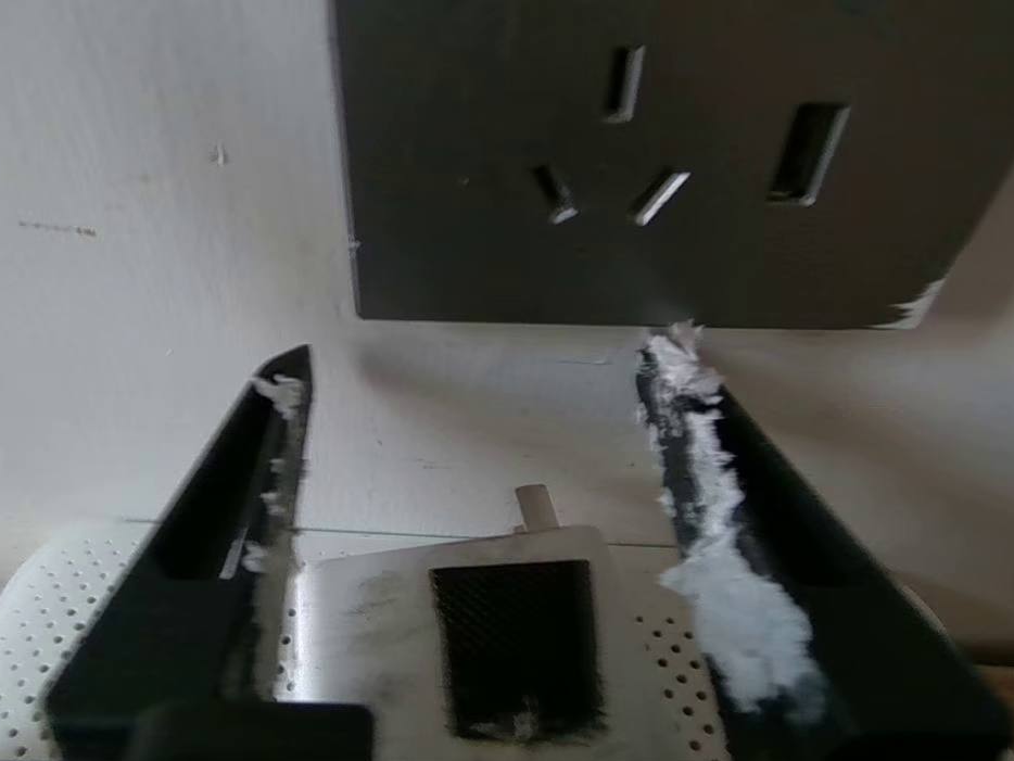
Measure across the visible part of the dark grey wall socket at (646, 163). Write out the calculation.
Physical size ~ 8.4 cm
Edges: (346, 163), (1012, 163)
Size in pixels = 1012 - 346 = 666 px
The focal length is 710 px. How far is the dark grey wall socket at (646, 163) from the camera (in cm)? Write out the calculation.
Distance from the camera = focal length * physical size / size in pixels = 710 * 8.4 / 666 = 9.0 cm
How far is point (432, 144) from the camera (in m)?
0.09
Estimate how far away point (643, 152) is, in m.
0.09
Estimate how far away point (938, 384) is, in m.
0.12
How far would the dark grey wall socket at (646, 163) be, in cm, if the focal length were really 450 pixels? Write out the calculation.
Distance from the camera = focal length * physical size / size in pixels = 450 * 8.4 / 666 = 5.7 cm
